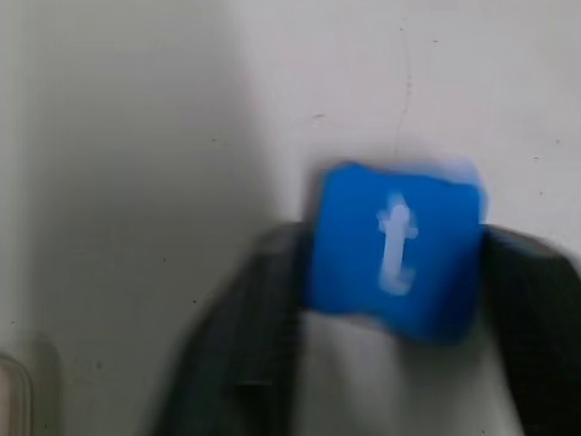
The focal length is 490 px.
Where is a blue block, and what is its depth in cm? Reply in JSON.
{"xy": [396, 249], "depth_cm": 9.4}
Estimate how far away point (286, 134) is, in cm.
11.3
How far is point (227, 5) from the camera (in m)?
0.125
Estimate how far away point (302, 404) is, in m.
0.093
